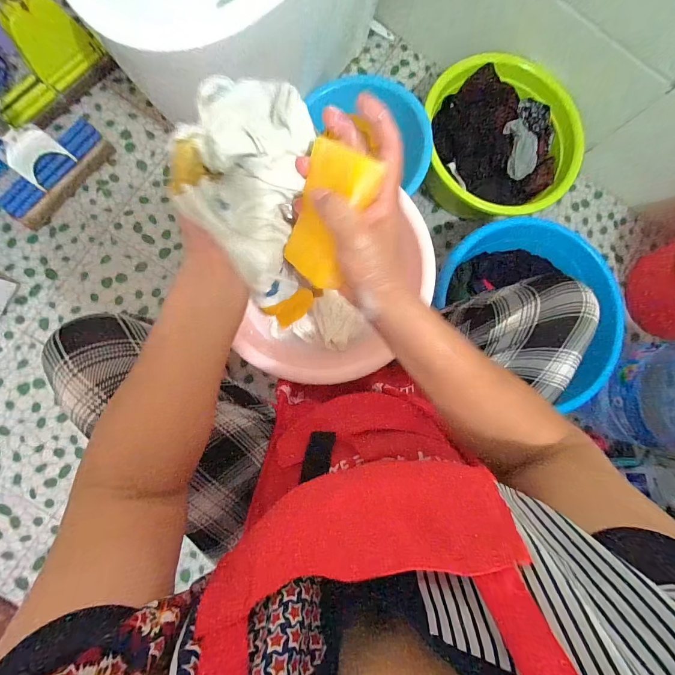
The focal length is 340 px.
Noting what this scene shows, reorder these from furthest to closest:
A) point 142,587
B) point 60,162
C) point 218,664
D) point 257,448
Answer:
point 60,162
point 257,448
point 142,587
point 218,664

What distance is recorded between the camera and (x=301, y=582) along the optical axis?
0.637ft

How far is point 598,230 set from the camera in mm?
981

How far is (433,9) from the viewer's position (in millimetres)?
891

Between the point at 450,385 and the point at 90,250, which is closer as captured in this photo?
the point at 450,385

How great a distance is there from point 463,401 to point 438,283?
0.48 meters

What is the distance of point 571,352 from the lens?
434 millimetres

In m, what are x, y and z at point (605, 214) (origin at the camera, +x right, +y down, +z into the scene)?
(0.777, -0.357, 0.971)

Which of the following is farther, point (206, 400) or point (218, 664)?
point (206, 400)

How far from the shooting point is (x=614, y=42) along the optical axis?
29.47 inches

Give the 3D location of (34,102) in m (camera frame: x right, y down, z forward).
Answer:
(-0.680, -0.526, 0.752)

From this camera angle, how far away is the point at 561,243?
2.550ft

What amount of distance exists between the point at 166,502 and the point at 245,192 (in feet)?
0.84

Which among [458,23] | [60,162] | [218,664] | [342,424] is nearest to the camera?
[218,664]

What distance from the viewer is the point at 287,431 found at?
0.43 meters

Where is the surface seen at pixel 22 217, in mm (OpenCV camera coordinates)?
(-699, -267, 744)

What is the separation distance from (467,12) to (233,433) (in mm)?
1167

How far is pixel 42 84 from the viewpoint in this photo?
749mm

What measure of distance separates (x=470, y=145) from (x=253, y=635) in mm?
986

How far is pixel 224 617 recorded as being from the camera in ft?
0.63

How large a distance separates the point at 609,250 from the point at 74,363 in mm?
1269

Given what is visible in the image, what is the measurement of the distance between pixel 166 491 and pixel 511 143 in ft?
3.27

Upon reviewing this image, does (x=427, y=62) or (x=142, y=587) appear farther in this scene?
(x=427, y=62)
